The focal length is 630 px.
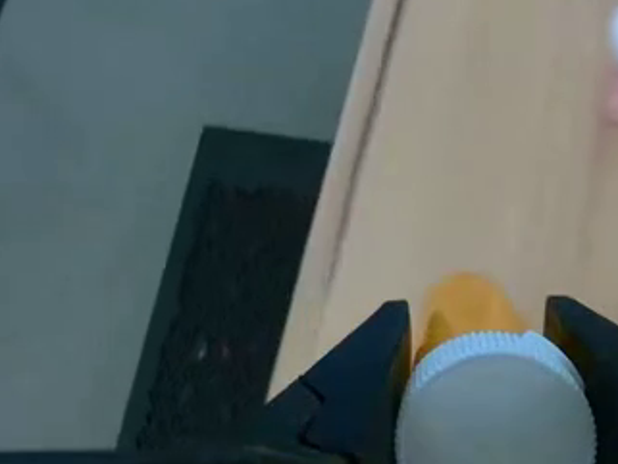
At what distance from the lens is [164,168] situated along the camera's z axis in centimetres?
151.4

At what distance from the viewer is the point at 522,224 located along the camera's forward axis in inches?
9.61

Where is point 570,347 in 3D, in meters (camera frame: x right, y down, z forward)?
(0.037, 0.016, 0.084)

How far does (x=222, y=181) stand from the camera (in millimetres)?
788

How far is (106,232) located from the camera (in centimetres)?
152.3

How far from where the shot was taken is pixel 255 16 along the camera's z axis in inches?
60.40

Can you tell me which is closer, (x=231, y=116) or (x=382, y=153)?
(x=382, y=153)

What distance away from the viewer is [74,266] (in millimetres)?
1529

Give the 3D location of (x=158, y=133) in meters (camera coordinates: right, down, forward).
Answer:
(-0.343, -0.232, 1.540)

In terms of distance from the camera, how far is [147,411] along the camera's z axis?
0.76 metres

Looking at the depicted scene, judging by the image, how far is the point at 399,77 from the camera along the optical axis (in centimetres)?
27.5

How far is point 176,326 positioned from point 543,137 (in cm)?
59.5

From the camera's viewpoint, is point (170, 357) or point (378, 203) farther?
point (170, 357)

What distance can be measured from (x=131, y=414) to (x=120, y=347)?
0.71 m

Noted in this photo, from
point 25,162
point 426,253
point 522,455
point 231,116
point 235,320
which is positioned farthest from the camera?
point 25,162

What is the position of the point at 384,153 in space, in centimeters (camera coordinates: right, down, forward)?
(3.3, -3.4, 27.0)

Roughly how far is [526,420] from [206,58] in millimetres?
1561

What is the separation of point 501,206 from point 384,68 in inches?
3.36

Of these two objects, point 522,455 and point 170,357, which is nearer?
point 522,455

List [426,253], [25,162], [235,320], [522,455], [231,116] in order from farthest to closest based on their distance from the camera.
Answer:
[25,162] > [231,116] > [235,320] > [426,253] > [522,455]

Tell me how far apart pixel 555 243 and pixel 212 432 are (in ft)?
1.88

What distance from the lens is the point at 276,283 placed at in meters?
0.74

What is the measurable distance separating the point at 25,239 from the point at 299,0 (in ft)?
2.80
